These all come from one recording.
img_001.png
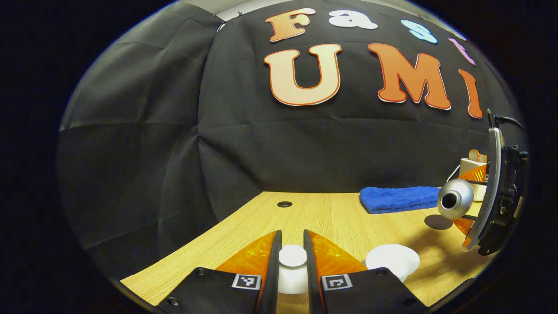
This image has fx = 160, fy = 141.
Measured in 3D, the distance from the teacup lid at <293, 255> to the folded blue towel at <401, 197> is 52 cm.
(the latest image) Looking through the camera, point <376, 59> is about 41 cm away.
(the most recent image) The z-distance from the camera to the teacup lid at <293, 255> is 9 cm.
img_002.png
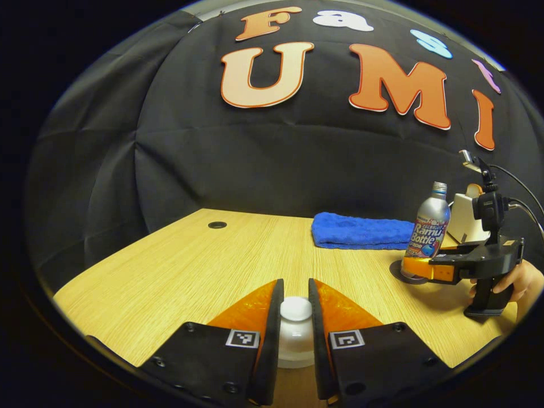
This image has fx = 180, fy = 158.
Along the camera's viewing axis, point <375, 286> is 24 cm out.
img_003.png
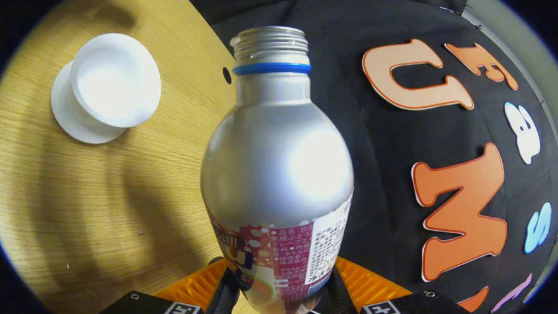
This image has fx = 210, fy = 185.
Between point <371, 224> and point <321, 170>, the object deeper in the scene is point <371, 224>.
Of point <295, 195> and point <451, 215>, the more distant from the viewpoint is point <451, 215>.
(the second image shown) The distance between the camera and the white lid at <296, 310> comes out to 10 cm.
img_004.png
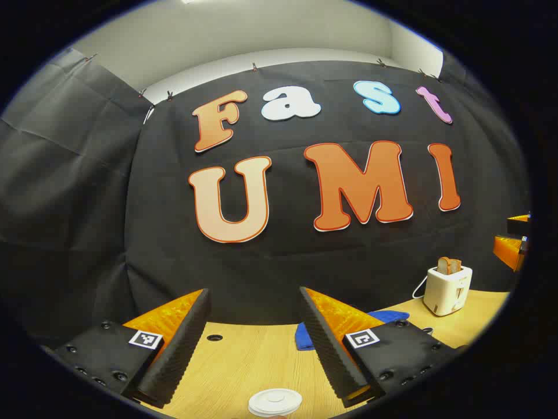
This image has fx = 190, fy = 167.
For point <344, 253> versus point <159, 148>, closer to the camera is point <344, 253>.
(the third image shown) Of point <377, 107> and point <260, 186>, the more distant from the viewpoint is point <377, 107>.
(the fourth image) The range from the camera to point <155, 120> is 70 cm.
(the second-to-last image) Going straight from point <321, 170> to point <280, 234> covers 3 cm.
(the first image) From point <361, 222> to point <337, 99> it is 48 cm.
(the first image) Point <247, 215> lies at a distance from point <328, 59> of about 71 cm.
